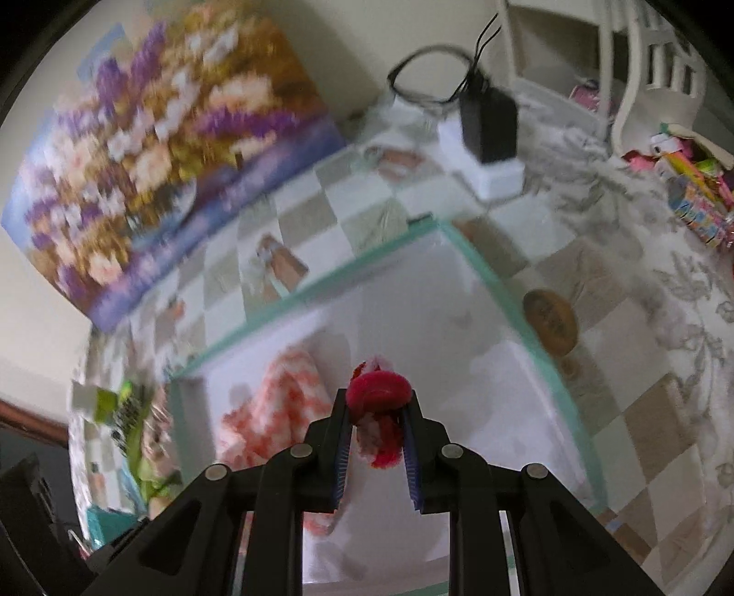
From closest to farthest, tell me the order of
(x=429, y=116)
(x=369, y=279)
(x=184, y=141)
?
(x=369, y=279), (x=184, y=141), (x=429, y=116)

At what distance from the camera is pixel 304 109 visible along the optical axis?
0.901 feet

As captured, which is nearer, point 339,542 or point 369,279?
point 339,542

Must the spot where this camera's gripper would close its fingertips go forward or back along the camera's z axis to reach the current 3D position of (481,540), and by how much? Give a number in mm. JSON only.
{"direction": "back", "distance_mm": 85}

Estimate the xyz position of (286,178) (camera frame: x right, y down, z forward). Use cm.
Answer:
(-11.8, -19.9, 33.8)

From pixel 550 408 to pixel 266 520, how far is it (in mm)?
172

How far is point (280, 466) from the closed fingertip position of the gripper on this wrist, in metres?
0.066

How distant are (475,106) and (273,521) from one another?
0.836 feet

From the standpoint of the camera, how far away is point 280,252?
0.278m

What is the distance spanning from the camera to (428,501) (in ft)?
0.214

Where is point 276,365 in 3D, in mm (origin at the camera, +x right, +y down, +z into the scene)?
(-68, 30, 192)

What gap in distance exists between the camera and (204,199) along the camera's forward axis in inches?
12.50

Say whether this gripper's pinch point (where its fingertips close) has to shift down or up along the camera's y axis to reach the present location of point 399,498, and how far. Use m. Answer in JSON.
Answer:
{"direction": "down", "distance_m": 0.079}

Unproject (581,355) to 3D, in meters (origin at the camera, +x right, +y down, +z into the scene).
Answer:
(0.147, 0.023, 0.157)

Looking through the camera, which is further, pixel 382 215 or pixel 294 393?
pixel 382 215

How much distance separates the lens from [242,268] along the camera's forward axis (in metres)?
0.290

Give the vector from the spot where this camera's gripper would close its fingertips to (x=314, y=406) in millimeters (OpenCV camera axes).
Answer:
(-40, 20, 53)

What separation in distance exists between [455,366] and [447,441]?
0.103m

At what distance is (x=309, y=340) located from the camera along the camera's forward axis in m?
0.224

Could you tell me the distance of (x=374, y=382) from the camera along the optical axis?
10.6 centimetres

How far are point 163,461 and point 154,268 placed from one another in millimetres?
318

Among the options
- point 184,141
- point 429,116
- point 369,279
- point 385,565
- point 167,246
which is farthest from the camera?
point 167,246

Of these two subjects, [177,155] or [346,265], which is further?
[177,155]

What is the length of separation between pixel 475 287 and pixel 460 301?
0.016 meters

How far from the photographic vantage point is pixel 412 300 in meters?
0.209

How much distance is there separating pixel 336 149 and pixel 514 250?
0.271m

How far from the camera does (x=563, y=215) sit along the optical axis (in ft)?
0.652
